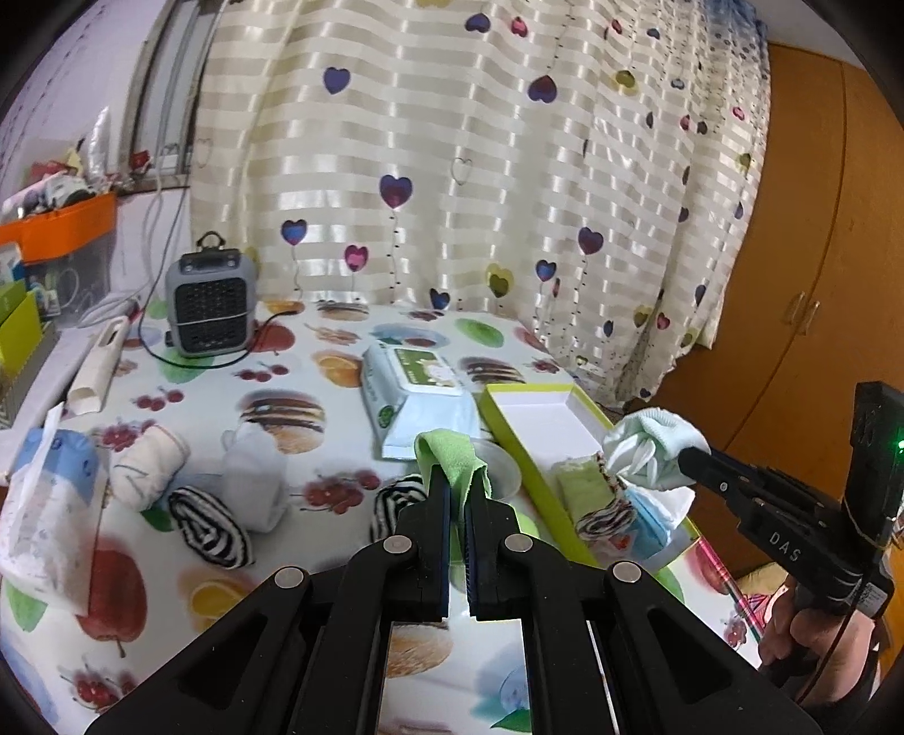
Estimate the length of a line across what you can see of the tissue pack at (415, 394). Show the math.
True span ≈ 10.1 cm
Edge pixels: (368, 410), (460, 381)
Span in pixels = √((460 − 368)² + (410 − 381)²) = 96 px
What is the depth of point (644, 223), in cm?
70.4
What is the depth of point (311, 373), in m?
0.407
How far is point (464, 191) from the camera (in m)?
0.563
